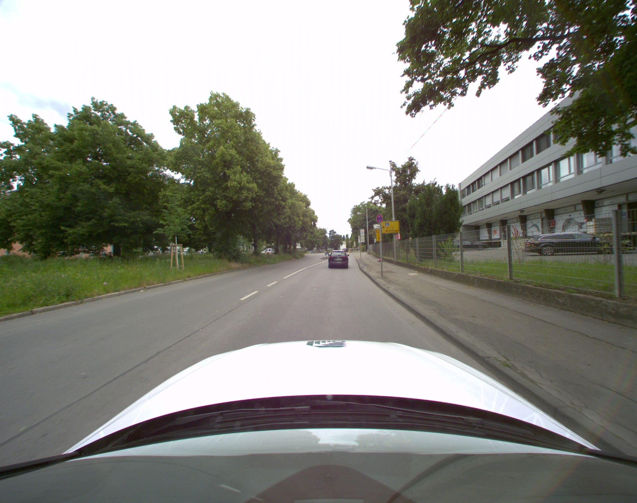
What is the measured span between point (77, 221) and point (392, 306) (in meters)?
24.6

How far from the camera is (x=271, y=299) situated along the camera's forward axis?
24.1 feet

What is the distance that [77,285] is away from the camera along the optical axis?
7.35 m

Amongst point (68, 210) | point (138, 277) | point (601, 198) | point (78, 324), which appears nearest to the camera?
point (78, 324)

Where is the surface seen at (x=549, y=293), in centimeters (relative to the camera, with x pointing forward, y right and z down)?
(520, 495, 94)

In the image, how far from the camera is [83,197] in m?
17.3

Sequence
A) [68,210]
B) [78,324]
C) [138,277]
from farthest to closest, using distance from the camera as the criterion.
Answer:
[68,210] > [138,277] > [78,324]

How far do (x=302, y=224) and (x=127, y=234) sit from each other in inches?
1031

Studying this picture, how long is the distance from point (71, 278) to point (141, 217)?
14.4m

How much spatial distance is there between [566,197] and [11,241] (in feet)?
157

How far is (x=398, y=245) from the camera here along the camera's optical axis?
753 inches

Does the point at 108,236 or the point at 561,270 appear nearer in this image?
the point at 561,270

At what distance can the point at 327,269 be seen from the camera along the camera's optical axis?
19974 millimetres

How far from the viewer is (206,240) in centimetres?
4016

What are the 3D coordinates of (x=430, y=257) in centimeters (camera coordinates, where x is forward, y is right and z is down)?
(1210, 547, 35)

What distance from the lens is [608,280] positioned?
4964 millimetres

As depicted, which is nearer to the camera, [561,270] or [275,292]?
[561,270]

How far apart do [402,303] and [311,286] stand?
14.8 ft

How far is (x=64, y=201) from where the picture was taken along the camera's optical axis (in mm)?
18198

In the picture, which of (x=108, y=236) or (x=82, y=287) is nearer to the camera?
(x=82, y=287)

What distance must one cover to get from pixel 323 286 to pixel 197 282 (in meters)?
6.54

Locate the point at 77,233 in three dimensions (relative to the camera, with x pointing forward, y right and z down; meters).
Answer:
(16.91, -17.39, -1.16)

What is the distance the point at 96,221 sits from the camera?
18.1 meters
